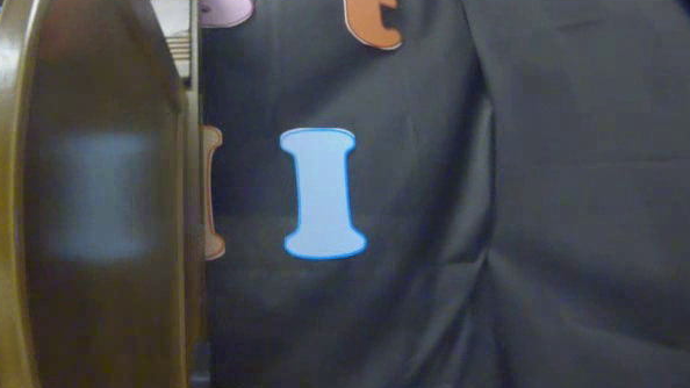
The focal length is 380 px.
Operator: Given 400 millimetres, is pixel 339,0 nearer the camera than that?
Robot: nope
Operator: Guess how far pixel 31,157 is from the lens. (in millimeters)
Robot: 76 millimetres
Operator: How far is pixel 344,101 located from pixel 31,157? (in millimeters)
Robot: 794 millimetres
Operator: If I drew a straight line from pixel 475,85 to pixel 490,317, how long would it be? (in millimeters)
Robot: 693 millimetres
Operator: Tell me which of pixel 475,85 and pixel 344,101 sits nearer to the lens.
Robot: pixel 344,101
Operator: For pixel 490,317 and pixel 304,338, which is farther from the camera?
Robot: pixel 490,317
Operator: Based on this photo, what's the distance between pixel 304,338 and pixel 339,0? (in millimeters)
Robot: 937 millimetres
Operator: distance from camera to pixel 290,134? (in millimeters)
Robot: 768 millimetres
